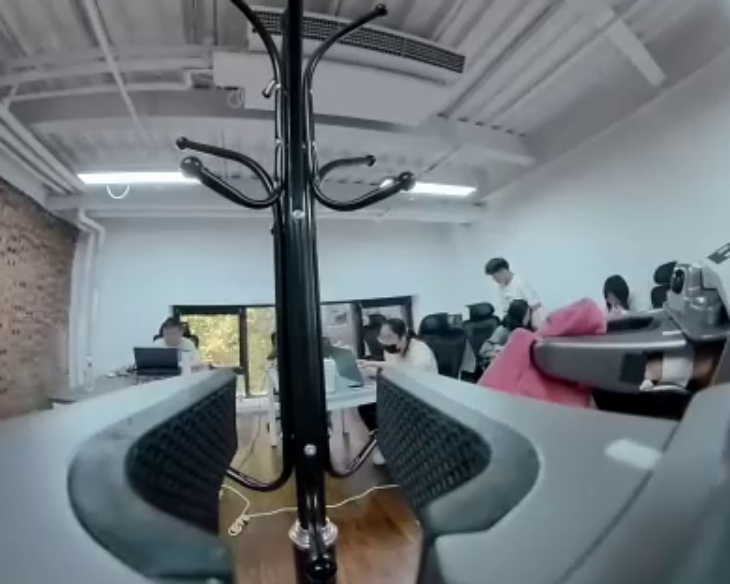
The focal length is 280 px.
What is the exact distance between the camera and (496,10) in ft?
4.06

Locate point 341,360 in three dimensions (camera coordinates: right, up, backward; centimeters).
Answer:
(-13.3, -41.2, -170.7)

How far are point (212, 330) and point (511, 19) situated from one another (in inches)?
167.80

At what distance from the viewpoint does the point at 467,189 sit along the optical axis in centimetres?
287.0

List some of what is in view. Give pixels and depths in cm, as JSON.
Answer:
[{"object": "pole", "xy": [304, 328], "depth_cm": 27.7}]

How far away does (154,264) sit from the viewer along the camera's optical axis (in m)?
2.78

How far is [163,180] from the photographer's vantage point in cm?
178.2

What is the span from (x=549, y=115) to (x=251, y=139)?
3.14m

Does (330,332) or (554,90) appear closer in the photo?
(554,90)

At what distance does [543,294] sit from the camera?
10.470ft

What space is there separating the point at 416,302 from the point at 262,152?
2.95m

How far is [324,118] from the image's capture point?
6.158ft

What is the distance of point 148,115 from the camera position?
137.3cm

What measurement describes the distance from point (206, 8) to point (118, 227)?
2.85 m

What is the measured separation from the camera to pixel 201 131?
6.680ft

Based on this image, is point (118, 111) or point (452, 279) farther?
point (452, 279)

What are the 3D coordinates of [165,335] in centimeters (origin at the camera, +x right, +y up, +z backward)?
(-175.6, -46.6, -216.7)

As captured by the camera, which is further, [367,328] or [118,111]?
[367,328]
